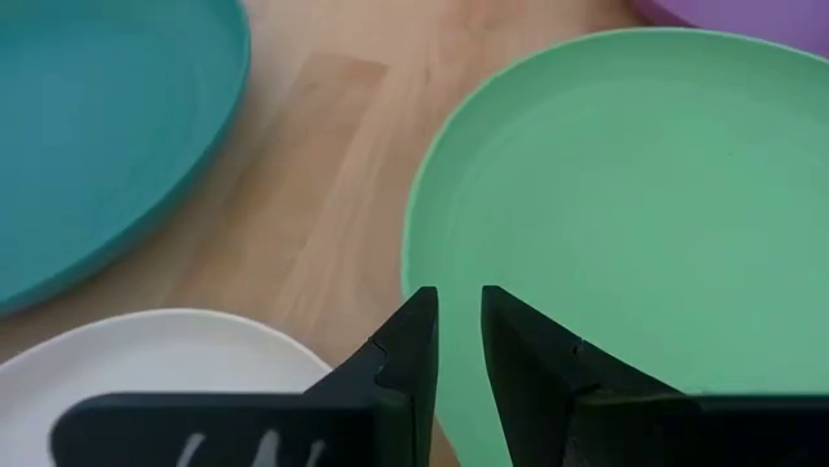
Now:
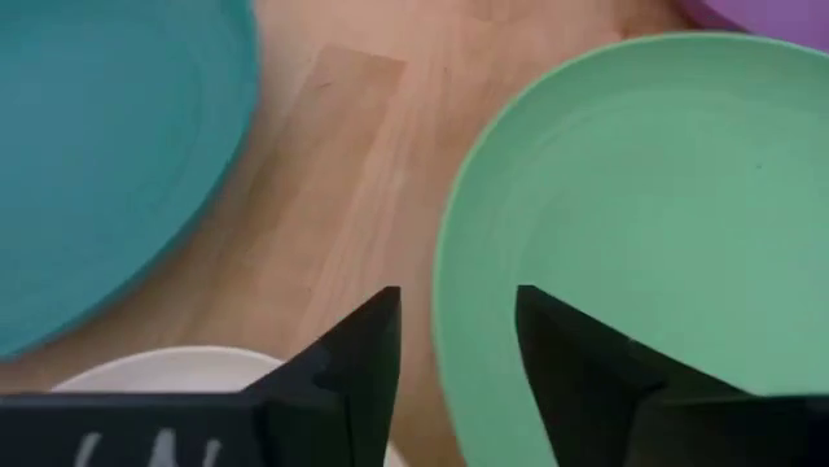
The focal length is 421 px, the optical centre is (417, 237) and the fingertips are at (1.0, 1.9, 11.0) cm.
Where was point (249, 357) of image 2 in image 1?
[230, 316]
